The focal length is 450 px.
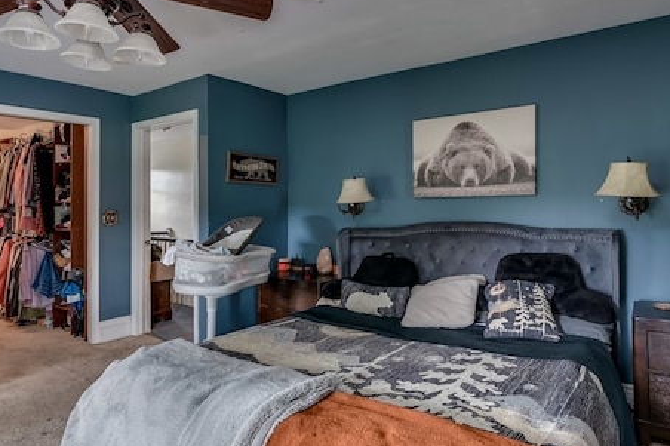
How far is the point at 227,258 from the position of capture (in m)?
3.19

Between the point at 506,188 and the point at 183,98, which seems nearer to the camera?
the point at 506,188

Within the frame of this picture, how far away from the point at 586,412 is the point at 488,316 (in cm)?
101

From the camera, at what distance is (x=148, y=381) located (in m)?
1.92

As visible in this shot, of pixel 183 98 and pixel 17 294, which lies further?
pixel 17 294

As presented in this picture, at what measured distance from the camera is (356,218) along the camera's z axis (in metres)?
4.17

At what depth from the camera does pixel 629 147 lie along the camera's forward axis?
287 cm

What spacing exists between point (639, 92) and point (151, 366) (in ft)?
10.5

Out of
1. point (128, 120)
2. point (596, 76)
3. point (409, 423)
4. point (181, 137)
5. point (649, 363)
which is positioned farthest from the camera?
point (181, 137)

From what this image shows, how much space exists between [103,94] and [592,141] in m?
4.31

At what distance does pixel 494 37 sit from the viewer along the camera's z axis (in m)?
3.08

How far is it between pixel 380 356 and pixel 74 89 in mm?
3788

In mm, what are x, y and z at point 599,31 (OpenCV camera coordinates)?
(1763, -1276, 2927)

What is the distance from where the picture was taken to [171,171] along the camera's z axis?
20.1 feet

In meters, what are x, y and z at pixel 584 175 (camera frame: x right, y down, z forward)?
(1.69, -0.33, 3.03)

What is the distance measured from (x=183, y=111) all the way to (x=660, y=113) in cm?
368

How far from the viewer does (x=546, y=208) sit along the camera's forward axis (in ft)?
10.4

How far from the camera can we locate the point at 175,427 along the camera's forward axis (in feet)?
5.58

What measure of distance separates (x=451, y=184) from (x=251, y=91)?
2.09m

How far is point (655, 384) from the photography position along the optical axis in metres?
2.44

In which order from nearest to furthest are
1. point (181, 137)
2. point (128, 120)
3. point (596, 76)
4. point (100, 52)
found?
point (100, 52) < point (596, 76) < point (128, 120) < point (181, 137)

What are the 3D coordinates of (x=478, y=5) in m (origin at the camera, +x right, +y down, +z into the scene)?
(0.84, -1.28, 2.58)

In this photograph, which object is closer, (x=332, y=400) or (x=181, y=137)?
(x=332, y=400)
